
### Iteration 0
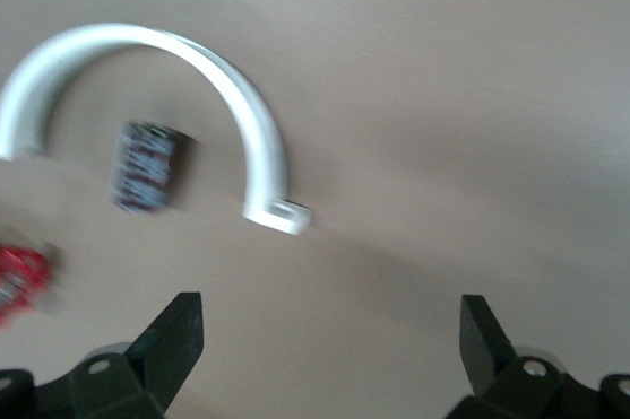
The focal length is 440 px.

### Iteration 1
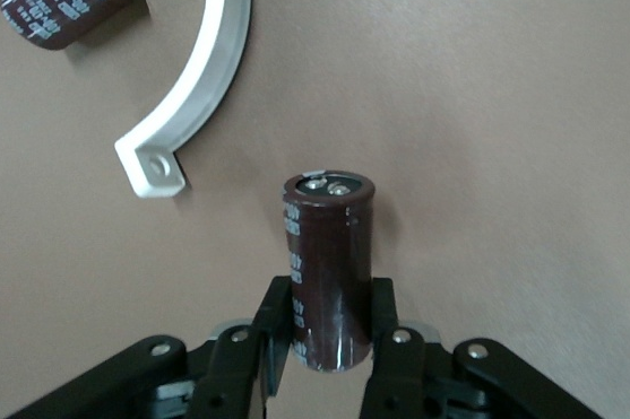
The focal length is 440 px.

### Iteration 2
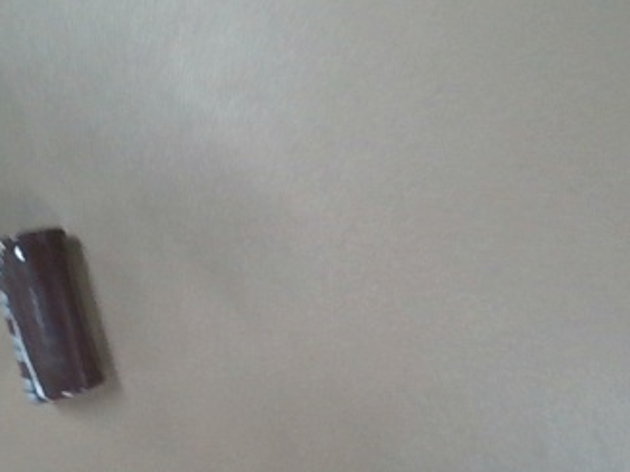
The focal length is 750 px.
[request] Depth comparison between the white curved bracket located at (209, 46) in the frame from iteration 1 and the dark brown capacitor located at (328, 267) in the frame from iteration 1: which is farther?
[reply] The white curved bracket.
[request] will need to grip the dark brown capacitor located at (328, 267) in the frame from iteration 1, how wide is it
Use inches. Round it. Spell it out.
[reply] One inch.
